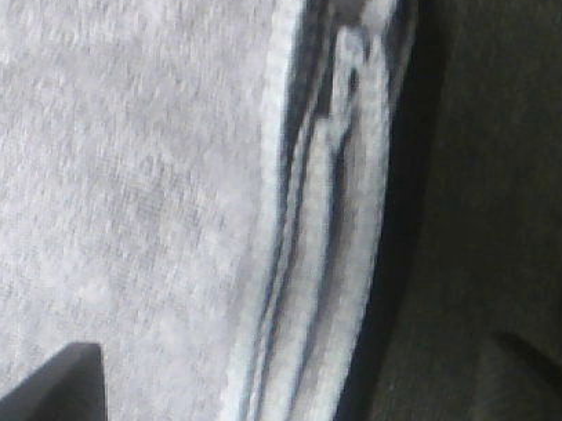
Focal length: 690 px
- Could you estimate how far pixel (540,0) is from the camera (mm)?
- 132 millimeters.
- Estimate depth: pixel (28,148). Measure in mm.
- 170 millimeters.
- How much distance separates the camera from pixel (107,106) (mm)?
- 156 millimeters.
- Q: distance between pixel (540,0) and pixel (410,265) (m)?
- 0.060 meters.
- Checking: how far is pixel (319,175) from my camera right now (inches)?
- 5.5 inches.
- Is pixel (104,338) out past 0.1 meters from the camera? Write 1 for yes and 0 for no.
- 1
